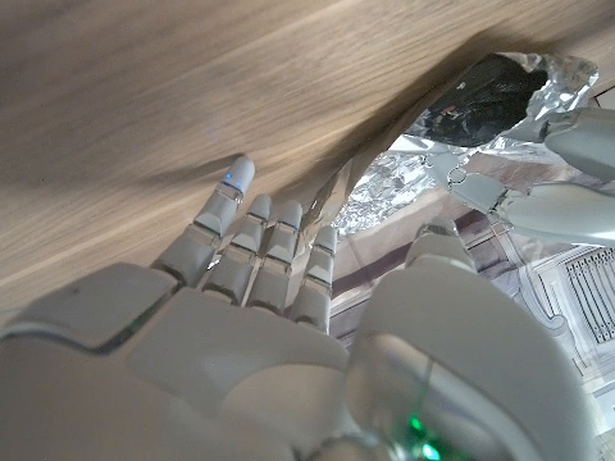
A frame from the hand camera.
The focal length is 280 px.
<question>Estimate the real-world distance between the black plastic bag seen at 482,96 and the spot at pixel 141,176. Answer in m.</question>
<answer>0.206</answer>
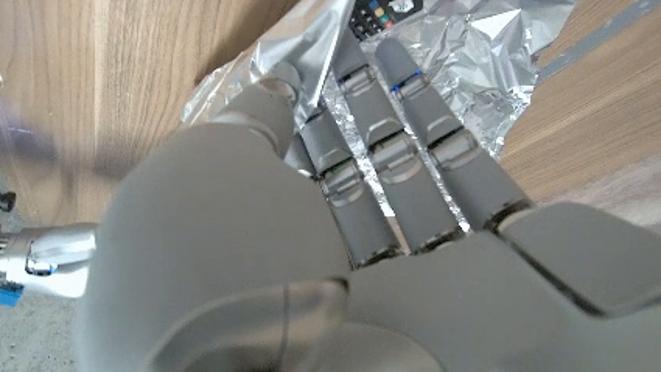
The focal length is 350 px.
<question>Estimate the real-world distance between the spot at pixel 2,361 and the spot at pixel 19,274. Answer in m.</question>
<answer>0.594</answer>
